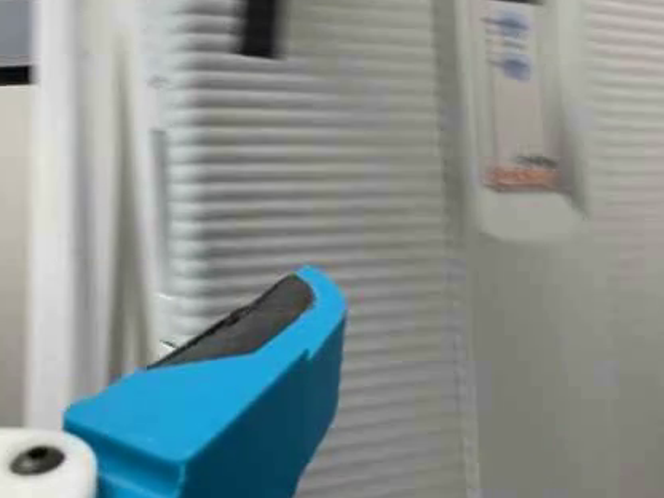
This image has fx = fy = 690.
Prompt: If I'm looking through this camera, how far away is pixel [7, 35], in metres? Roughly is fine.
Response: 0.32 m.

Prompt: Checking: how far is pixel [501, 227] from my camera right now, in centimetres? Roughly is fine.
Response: 33 cm.

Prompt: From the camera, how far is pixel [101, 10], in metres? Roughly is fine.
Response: 0.33 m.

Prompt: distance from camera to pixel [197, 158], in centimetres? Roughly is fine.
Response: 27 cm.

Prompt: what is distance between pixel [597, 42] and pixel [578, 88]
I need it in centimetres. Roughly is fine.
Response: 5 cm.

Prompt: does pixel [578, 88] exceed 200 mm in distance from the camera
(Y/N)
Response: Y.

